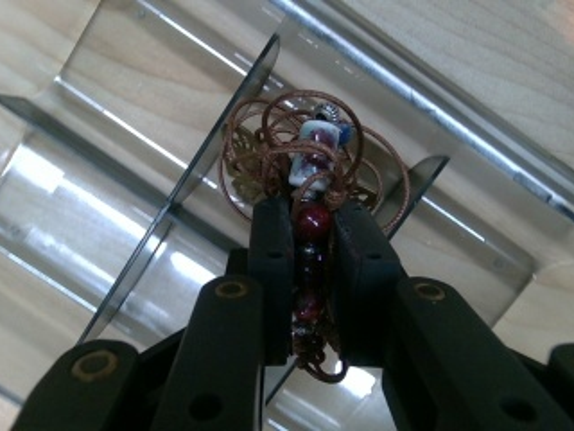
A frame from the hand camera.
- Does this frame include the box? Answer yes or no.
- yes
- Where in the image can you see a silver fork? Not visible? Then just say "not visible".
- not visible
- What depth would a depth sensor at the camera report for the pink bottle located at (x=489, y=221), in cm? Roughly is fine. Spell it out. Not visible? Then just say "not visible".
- not visible
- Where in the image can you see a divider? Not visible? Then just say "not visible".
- (x=192, y=169)
